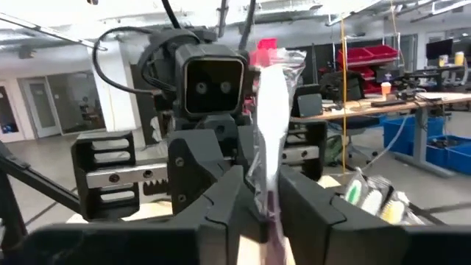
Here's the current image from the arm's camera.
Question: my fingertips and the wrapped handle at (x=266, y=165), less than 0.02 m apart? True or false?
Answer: True

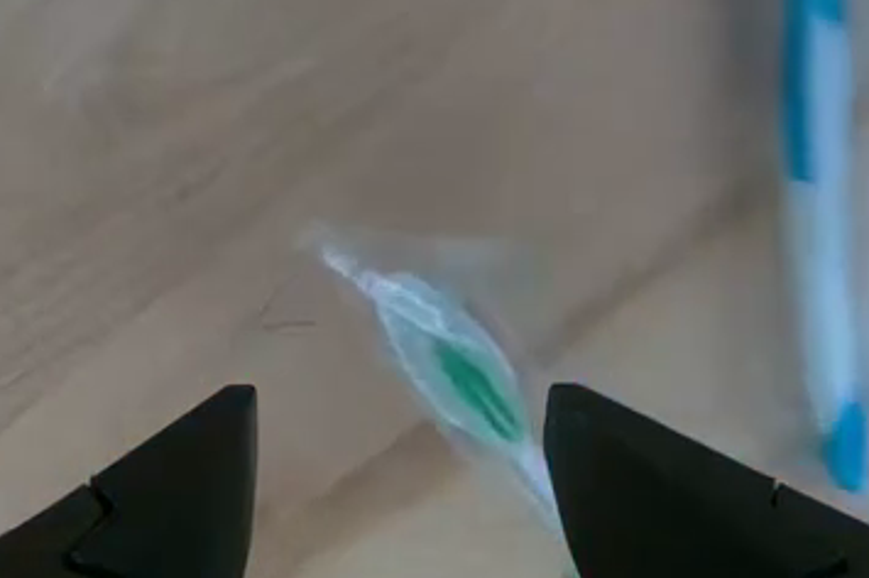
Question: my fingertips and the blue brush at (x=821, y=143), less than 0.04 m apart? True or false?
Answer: False

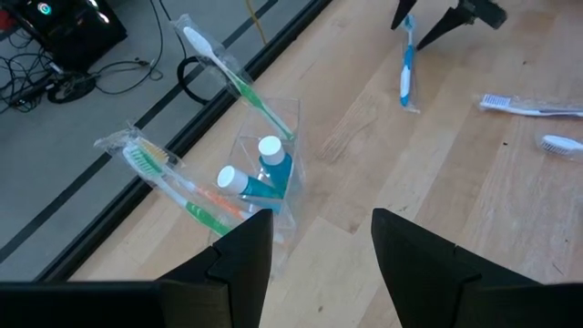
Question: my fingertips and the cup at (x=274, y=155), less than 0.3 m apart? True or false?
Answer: True

